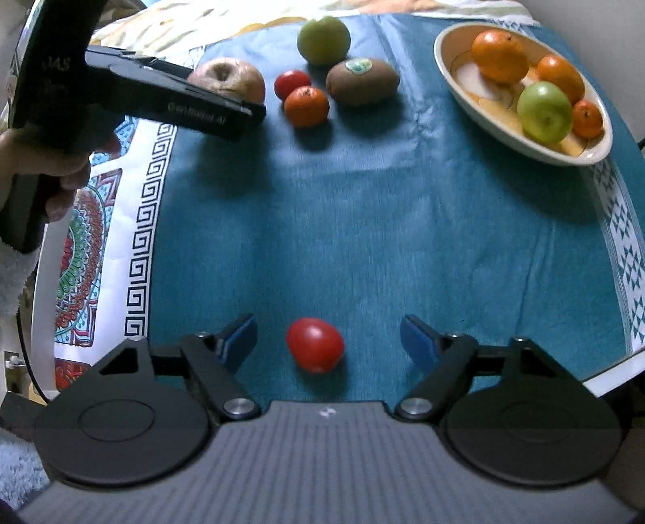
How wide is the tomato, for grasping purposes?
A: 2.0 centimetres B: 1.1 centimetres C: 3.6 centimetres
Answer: C
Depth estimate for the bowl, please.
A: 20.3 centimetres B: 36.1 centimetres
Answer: A
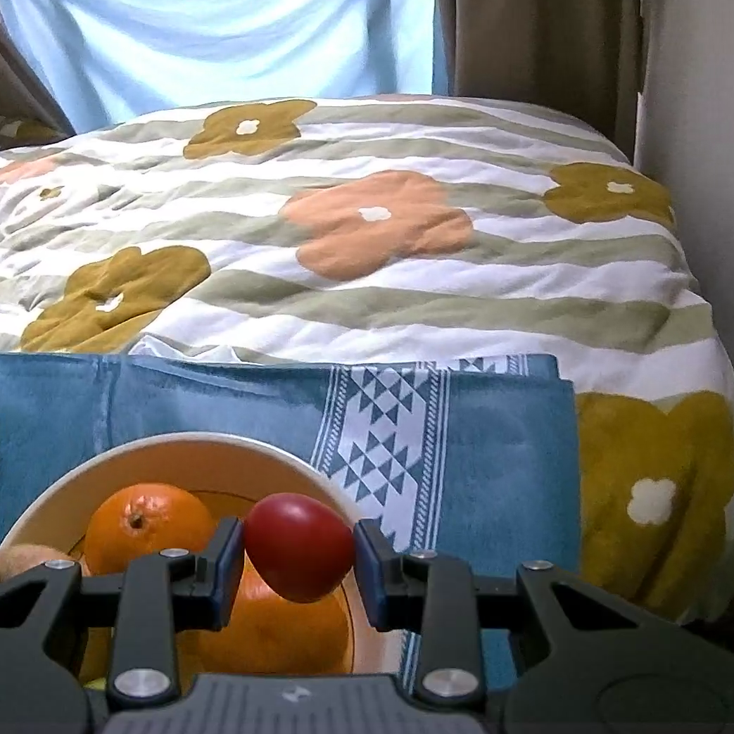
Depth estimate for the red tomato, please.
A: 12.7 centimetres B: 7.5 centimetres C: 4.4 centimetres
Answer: A
